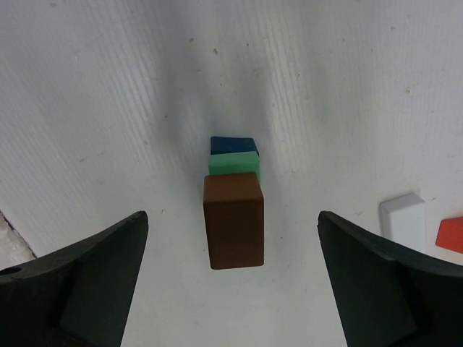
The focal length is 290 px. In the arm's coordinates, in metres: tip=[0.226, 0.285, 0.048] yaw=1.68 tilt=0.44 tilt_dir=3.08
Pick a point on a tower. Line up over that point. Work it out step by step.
Tower: pixel (233, 217)
Going straight down, the gripper lands at: (234, 212)
Offset right in the image ≈ -0.002 m
Offset up in the image ≈ 0.003 m
Image right, in the arm's axes = (cos(yaw), sin(yaw)) = (cos(1.68), sin(1.68)) = (-0.109, 0.994)
Image up, in the arm's axes = (-sin(yaw), cos(yaw)) = (-0.994, -0.109)
Move = offset right × image right + offset up × image up = -0.002 × (-0.109, 0.994) + 0.003 × (-0.994, -0.109) = (-0.003, -0.002) m
Target = tip + move = (0.226, 0.285) + (-0.003, -0.002) = (0.223, 0.283) m
Length of the move = √((-0.003)² + (-0.002)²) = 0.004 m
Lined up before moving (within 0.02 m)? 0.004 < 0.02, so yes
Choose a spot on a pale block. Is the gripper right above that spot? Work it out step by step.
Pale block: pixel (401, 217)
Going straight down, the gripper lands at: (234, 212)
Offset right in the image ≈ 0.139 m
Offset up in the image ≈ -0.046 m
Image right, in the arm's axes = (cos(yaw), sin(yaw)) = (cos(1.68), sin(1.68)) = (-0.109, 0.994)
Image up, in the arm's axes = (-sin(yaw), cos(yaw)) = (-0.994, -0.109)
Move = offset right × image right + offset up × image up = 0.139 × (-0.109, 0.994) + (-0.046) × (-0.994, -0.109) = (0.031, 0.143) m
Target = tip + move = (0.226, 0.285) + (0.031, 0.143) = (0.257, 0.428) m
Length of the move = √(0.031² + 0.143²) = 0.146 m
Lined up (within 0.02 m)? 0.146 ≥ 0.02, so no
